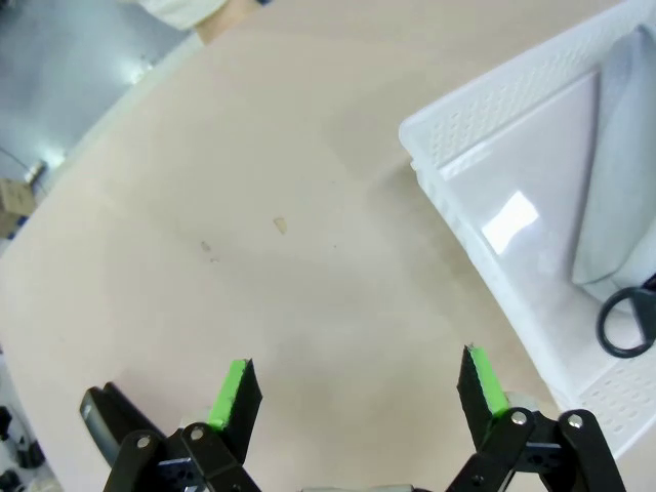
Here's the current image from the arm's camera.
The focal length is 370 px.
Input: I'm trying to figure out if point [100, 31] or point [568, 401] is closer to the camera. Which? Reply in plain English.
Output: In the comparison between point [100, 31] and point [568, 401], the closer to the camera is point [568, 401].
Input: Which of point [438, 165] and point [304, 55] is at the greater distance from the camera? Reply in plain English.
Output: Of point [438, 165] and point [304, 55], the more distant from the viewpoint is point [304, 55].
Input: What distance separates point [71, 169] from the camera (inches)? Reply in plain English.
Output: Seen from the camera, point [71, 169] lies at a depth of 12.4 in.
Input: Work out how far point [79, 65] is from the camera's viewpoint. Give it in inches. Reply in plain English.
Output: The estimated depth of point [79, 65] from the camera is 48.4 in.
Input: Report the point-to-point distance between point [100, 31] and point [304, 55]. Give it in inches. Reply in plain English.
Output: The actual distance between point [100, 31] and point [304, 55] is close to 67.0 in.
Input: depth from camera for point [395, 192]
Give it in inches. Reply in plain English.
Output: The photo places point [395, 192] at a depth of 10.2 in.
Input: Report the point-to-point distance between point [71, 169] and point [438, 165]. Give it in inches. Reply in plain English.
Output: Point [438, 165] lies at a distance from point [71, 169] of about 14.2 in.
